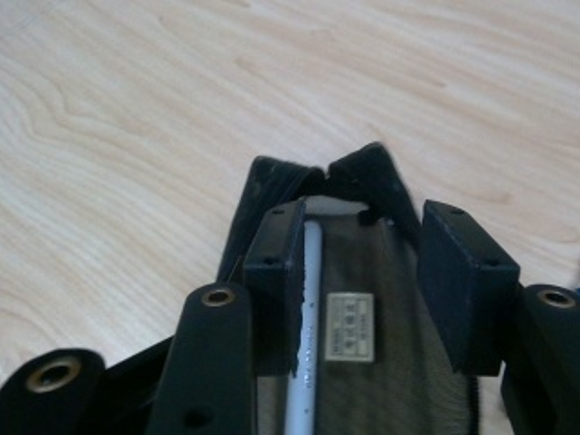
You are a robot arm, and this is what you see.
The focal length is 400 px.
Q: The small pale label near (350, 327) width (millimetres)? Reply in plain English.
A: In reality, the small pale label near (350, 327) is 24 millimetres wide.
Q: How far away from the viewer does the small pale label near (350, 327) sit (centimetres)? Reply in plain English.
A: The small pale label near (350, 327) appears at a camera distance of 19.9 centimetres.
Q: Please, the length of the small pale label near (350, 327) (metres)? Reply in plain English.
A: The true length of the small pale label near (350, 327), not its pixel size, is 0.034 metres.
